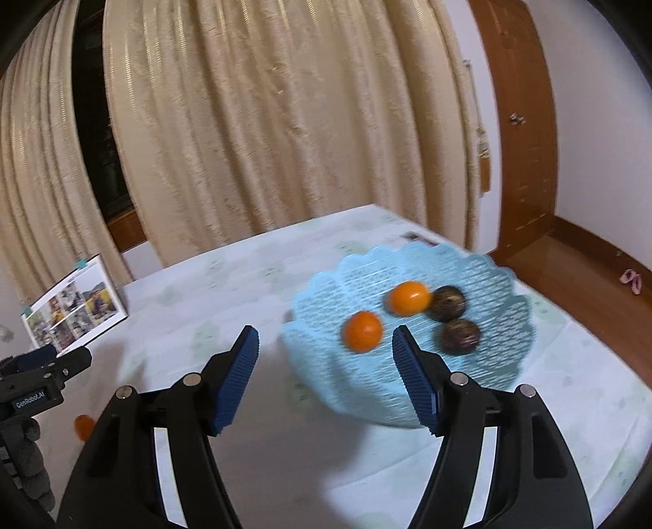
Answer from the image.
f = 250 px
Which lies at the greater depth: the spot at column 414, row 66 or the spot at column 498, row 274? spot at column 414, row 66
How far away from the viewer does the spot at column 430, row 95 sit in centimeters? 64.5
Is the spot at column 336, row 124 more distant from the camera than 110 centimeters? no
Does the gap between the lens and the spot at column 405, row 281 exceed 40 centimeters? no
